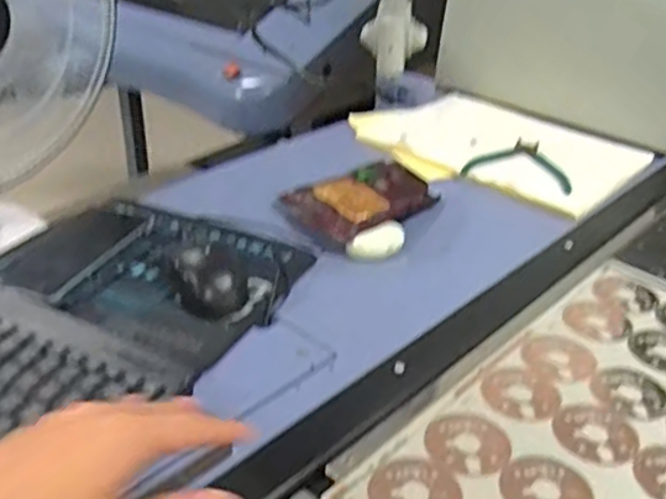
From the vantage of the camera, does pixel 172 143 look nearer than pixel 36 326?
No

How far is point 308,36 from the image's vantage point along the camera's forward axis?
1.63m

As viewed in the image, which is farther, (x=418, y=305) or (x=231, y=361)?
(x=418, y=305)

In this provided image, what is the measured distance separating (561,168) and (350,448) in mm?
525

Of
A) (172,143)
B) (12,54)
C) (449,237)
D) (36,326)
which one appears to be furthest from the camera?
(172,143)

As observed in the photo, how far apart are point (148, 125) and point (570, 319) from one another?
2.04 m

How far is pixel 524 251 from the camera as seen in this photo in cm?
73.0

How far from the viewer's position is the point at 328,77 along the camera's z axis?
1668mm

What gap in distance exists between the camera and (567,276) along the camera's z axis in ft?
2.25

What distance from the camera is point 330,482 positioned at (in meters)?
0.47

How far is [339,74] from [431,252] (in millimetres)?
1007

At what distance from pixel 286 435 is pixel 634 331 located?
0.31m

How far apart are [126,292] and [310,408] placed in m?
0.21

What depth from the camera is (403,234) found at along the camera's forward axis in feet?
2.54

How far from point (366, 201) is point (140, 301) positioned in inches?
11.15

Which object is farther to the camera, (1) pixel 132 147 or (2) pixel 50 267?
(1) pixel 132 147

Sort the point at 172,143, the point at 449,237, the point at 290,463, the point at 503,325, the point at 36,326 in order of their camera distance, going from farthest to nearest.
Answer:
the point at 172,143, the point at 449,237, the point at 503,325, the point at 36,326, the point at 290,463

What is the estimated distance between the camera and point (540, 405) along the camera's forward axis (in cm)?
52.9

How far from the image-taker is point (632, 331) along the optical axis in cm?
61.4

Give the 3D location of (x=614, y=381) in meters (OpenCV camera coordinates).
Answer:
(0.216, 0.101, 0.555)

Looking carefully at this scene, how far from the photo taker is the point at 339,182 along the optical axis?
839mm

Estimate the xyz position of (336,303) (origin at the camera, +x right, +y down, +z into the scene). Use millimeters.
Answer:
(4, 47, 638)

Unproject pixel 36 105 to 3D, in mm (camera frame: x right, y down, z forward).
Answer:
(-426, -207, 1087)
